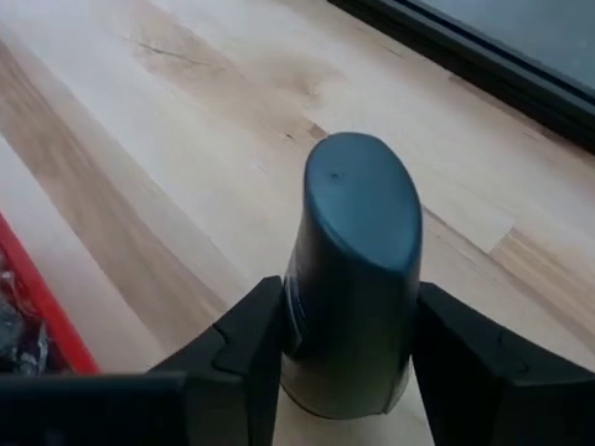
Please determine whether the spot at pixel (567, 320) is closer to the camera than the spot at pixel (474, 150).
yes
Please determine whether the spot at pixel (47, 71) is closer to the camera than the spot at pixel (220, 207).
no
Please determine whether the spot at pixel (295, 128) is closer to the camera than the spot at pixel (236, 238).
no
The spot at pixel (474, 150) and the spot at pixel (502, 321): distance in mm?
96 mm
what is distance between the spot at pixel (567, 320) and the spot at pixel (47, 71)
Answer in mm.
320 mm
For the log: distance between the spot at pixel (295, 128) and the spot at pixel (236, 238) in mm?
77 mm
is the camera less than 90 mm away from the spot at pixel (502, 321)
no
